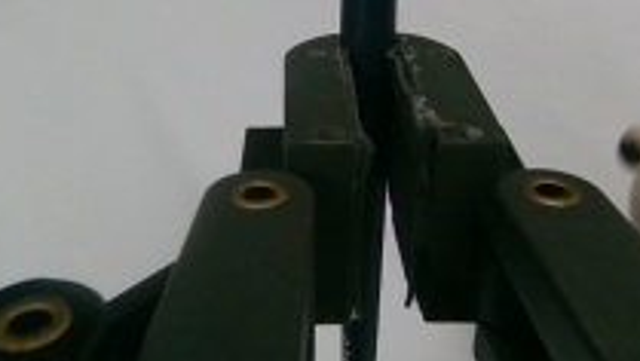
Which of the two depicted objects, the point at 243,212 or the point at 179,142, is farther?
the point at 179,142

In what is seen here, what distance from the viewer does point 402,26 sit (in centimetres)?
29.1

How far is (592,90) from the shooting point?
25.8 cm

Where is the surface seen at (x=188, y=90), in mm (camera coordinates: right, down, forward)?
(-56, -39, 285)

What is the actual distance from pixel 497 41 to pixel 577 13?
1.50 inches

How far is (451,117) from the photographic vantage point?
3.38 inches

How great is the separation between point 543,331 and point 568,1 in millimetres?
255

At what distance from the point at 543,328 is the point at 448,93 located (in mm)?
38

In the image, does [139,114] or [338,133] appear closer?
[338,133]

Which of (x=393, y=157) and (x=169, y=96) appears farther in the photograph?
(x=169, y=96)

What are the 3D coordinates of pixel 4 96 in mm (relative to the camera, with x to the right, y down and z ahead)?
(-141, -38, 296)

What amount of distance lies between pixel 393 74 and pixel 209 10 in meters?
0.23

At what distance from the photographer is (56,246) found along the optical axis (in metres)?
0.25

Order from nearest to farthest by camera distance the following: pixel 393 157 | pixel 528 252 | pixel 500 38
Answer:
pixel 528 252, pixel 393 157, pixel 500 38

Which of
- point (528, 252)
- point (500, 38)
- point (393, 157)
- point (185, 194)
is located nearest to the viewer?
point (528, 252)

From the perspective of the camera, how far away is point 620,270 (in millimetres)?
64

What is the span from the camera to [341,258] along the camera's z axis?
0.09 meters

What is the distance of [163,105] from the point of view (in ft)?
0.92

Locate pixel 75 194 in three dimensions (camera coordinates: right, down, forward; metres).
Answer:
(-0.096, 0.005, 0.263)

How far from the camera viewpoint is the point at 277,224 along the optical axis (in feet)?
0.23

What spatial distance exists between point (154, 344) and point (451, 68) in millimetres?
62

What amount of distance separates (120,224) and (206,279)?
0.656 ft

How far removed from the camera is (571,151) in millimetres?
244
